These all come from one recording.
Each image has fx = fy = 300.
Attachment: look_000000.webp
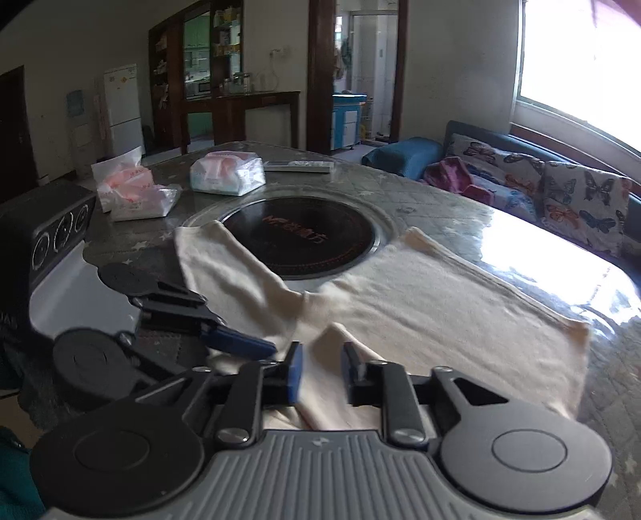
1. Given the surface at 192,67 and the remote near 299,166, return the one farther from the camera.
surface at 192,67
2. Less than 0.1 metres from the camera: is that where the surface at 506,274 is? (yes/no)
No.
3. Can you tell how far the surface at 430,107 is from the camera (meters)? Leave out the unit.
1.667
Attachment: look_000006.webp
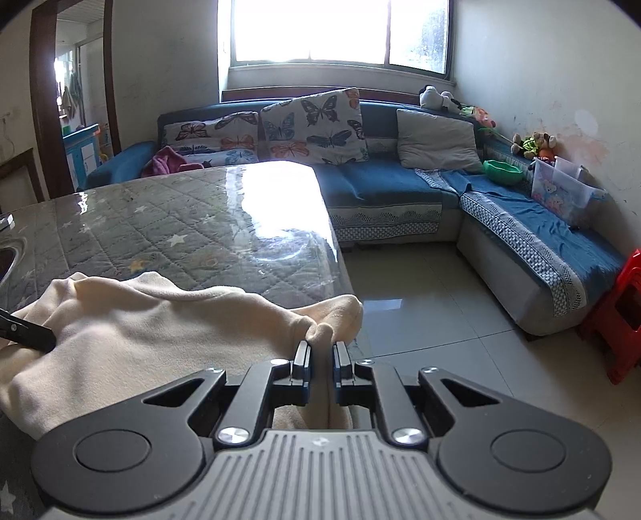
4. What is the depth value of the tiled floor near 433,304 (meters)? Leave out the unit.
1.196
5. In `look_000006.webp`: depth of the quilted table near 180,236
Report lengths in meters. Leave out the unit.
0.315
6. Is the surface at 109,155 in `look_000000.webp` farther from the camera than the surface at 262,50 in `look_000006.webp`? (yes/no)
Yes.
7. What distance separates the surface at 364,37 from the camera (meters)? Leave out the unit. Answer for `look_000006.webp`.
1.978
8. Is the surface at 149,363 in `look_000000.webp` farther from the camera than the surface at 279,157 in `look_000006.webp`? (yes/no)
No.
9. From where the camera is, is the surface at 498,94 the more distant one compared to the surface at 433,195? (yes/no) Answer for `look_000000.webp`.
Yes.
